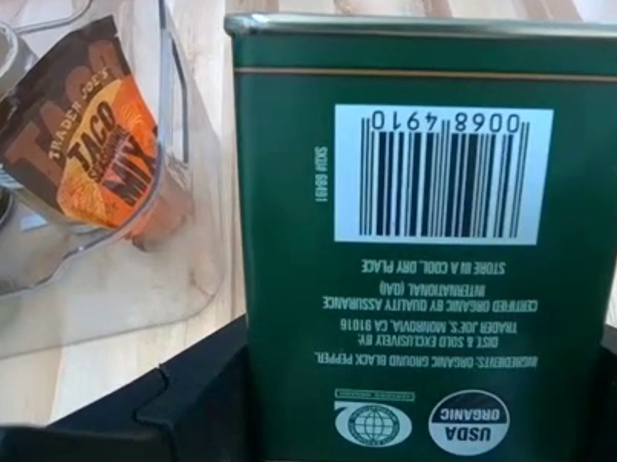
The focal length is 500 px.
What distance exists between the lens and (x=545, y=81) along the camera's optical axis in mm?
60

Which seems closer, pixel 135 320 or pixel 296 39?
pixel 296 39

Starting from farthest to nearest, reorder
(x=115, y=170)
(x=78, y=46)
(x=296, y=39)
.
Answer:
(x=115, y=170) → (x=78, y=46) → (x=296, y=39)

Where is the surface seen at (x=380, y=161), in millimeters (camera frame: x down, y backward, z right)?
(-9, -66, 10)

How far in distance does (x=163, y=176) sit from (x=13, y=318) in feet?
0.565

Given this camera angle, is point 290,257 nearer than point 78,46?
Yes

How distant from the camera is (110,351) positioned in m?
0.285

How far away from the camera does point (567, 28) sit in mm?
59

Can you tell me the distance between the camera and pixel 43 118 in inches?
8.70

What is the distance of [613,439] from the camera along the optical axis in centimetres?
7.2

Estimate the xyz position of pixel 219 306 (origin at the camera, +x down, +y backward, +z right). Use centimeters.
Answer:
(4.3, -28.5, -4.9)

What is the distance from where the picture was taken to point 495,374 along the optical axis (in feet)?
0.242

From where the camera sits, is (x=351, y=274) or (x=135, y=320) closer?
(x=351, y=274)

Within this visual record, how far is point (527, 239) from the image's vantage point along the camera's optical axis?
2.63 inches

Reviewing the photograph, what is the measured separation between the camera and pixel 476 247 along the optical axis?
2.67 inches

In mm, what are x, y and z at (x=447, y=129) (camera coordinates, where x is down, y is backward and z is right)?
(-13, -63, 18)

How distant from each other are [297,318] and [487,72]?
0.143 feet

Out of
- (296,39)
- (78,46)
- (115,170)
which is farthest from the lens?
(115,170)

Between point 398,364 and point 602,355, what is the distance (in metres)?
0.034

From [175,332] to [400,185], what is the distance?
0.789 ft

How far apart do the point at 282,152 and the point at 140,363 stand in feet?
0.793

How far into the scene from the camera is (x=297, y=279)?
73 millimetres
